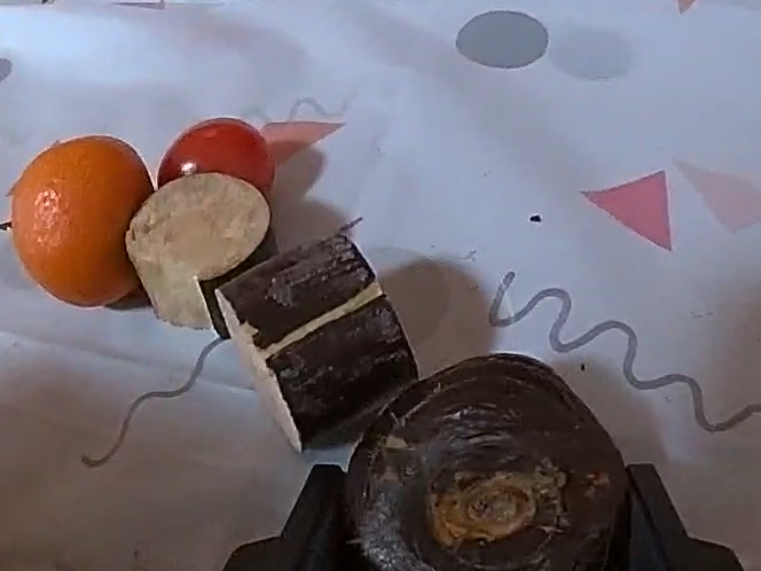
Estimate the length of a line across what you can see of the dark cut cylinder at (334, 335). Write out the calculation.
Actual size ≈ 2.6 cm
Edge pixels: (256, 376), (392, 306)
Size in pixels = √((392 - 256)² + (376 - 306)²) = 153 px
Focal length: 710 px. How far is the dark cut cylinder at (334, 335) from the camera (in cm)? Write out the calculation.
Depth = focal length × actual size / size in pixels = 710 × 2.6 / 153 = 12.1 cm
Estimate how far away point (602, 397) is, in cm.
13.7
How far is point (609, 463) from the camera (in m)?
0.11
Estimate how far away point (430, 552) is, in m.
0.10
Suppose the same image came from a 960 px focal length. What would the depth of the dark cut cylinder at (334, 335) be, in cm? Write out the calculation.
Depth = focal length × actual size / size in pixels = 960 × 2.6 / 153 = 16.3 cm
